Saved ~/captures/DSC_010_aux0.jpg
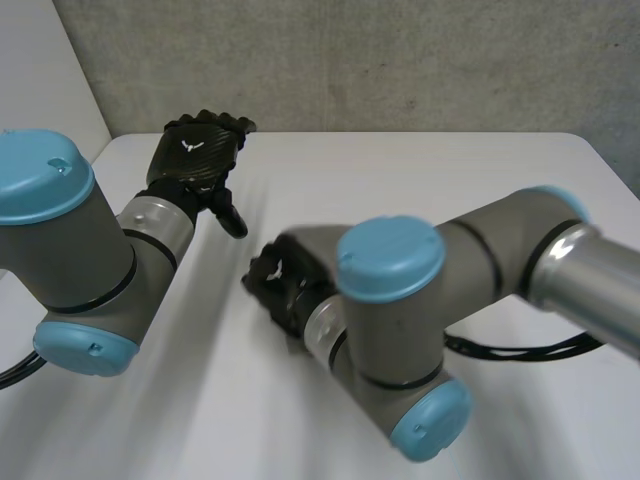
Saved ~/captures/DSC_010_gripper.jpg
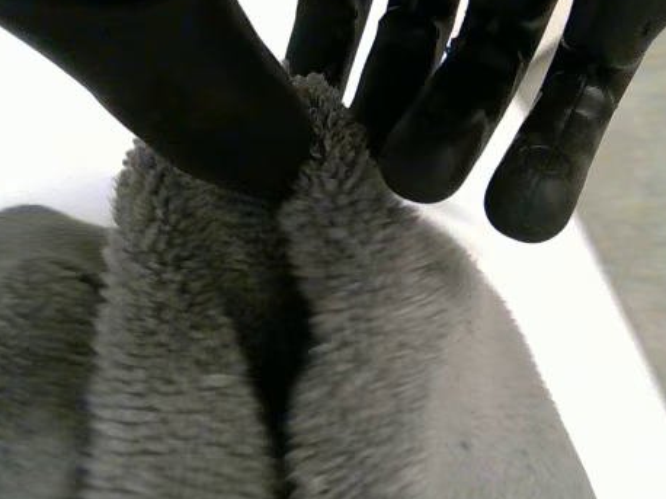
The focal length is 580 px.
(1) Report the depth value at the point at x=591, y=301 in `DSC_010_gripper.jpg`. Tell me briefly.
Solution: Close to 0.607 meters.
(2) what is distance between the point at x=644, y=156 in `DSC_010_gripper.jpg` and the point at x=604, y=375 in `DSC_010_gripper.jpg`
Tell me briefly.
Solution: Somewhere around 0.310 meters.
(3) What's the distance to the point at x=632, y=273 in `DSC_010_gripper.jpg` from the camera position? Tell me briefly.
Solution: 0.659 meters, roughly.
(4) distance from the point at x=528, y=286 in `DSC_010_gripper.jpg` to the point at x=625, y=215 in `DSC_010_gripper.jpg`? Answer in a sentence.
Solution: I'd say 0.247 meters.
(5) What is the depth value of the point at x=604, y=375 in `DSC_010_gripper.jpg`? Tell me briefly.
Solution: 0.524 meters, roughly.
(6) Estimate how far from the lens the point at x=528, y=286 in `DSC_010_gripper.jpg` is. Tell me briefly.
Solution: 0.526 meters, roughly.
